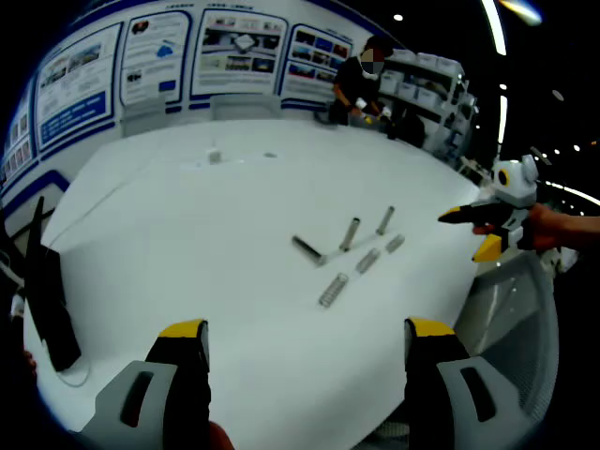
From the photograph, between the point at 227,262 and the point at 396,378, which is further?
the point at 227,262

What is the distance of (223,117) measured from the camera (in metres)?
0.895

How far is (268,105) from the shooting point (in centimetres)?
99.5

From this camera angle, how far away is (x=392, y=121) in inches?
55.11

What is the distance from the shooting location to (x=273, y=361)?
6.48 inches

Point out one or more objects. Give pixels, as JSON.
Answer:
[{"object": "dark panel", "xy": [47, 300]}]

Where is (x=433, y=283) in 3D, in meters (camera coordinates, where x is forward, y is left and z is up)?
(0.280, -0.224, -0.093)

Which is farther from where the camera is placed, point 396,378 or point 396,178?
point 396,178

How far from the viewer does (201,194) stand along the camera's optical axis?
1.141 feet

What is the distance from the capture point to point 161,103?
1174 millimetres

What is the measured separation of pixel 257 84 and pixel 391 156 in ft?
5.745

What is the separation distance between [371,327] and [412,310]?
76mm

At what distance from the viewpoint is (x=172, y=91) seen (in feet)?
4.129

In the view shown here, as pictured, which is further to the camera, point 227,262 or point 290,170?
point 290,170

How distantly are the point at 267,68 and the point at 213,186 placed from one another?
210.2 cm

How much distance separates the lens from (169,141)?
57.0cm

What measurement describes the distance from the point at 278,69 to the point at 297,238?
91.13 inches

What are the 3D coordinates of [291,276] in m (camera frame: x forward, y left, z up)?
(0.251, 0.016, -0.060)
